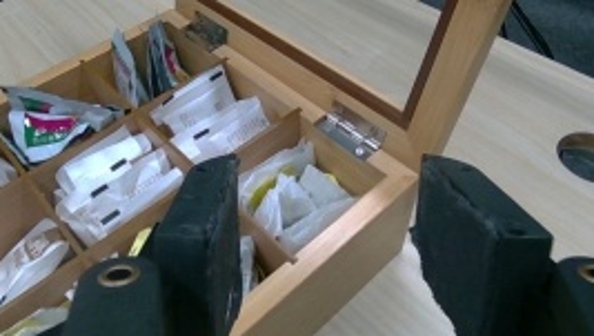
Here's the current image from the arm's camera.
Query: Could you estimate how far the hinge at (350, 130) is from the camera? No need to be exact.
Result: approximately 272mm
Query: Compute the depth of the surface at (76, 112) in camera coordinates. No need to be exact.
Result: approximately 289mm
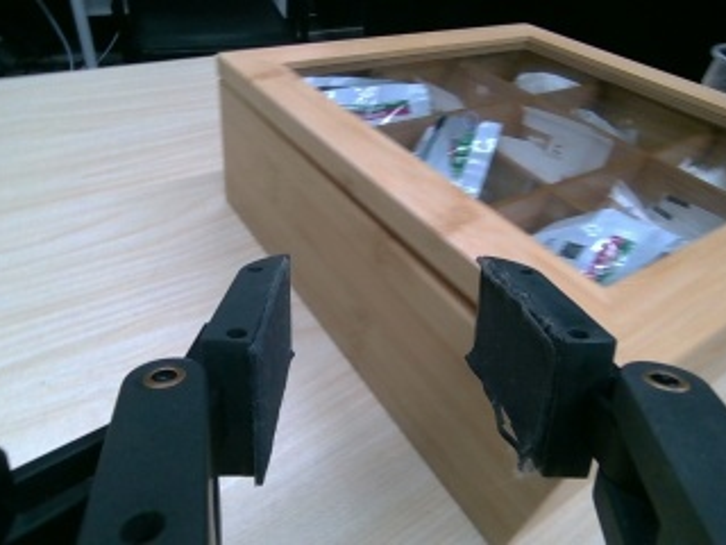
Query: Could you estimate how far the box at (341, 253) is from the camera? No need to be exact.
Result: approximately 193mm
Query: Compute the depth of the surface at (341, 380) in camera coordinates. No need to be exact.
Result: approximately 209mm
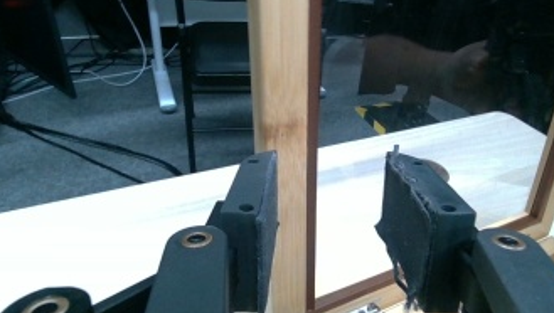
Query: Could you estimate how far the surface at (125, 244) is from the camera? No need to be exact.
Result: approximately 321mm
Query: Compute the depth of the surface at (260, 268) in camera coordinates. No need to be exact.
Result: approximately 79mm
